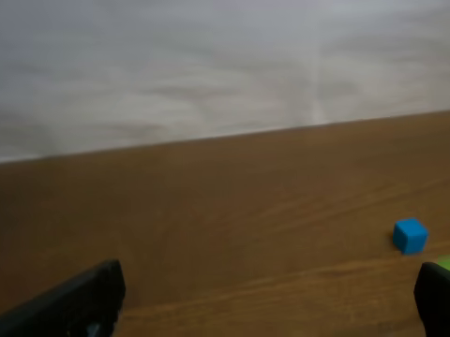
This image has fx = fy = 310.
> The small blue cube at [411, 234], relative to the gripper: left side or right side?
That's right.
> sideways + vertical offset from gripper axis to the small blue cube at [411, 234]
The gripper should go 146 millimetres right and 139 millimetres down.
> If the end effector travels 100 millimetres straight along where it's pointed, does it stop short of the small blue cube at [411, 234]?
yes
